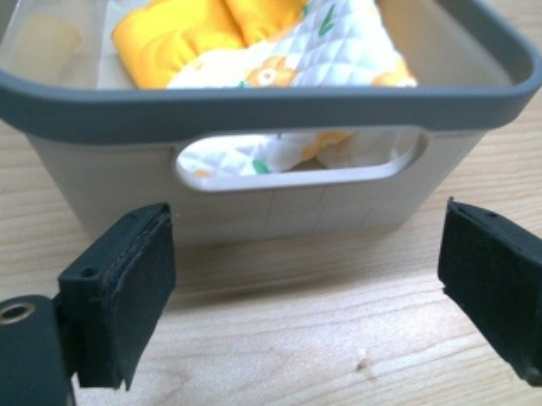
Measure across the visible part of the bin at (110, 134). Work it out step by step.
Real span ≈ 15.7 cm
Edges: (7, 122), (508, 122)
Span in the image = 508 - 7 = 501 px
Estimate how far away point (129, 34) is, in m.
0.220
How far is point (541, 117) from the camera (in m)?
0.281
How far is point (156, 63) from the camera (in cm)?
20.1
